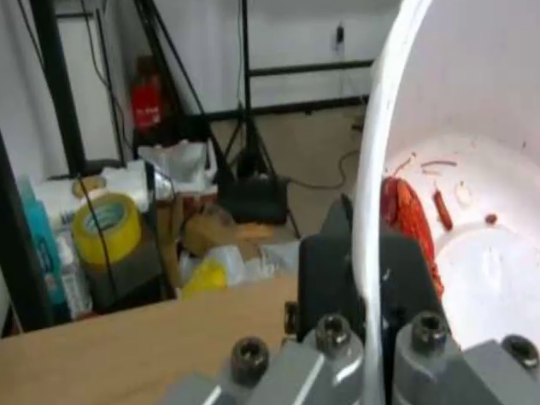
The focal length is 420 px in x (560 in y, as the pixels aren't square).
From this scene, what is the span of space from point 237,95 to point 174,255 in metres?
1.45

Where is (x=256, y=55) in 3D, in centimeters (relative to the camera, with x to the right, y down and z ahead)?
(-8.0, -72.6, 280.0)

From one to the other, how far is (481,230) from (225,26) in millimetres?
2707

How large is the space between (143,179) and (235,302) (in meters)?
0.69

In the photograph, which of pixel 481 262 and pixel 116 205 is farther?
pixel 116 205

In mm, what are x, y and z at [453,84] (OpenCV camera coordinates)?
(90, -43, 197)

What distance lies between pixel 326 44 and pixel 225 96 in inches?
29.28

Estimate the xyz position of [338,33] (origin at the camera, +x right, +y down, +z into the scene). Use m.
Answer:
(0.480, -0.873, 2.878)

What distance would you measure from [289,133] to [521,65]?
269.9cm

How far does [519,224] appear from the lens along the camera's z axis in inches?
8.07

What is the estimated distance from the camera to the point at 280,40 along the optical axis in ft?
9.18

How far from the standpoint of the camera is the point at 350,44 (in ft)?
9.62

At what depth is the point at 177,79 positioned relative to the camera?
2.75 m

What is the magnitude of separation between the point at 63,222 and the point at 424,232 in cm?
103.9

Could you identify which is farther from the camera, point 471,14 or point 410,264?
point 471,14

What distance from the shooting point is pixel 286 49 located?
111.54 inches

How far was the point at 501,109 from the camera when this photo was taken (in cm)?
20.8

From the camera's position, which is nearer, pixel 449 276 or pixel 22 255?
pixel 449 276

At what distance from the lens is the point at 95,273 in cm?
86.0

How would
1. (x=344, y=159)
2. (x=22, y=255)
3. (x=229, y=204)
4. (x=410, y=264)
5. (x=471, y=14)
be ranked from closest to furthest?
(x=410, y=264), (x=471, y=14), (x=22, y=255), (x=229, y=204), (x=344, y=159)

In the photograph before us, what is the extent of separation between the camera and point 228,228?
1.89 m

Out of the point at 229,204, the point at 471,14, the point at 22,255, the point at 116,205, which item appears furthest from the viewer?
the point at 229,204

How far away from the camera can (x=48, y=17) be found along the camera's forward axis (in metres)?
1.11
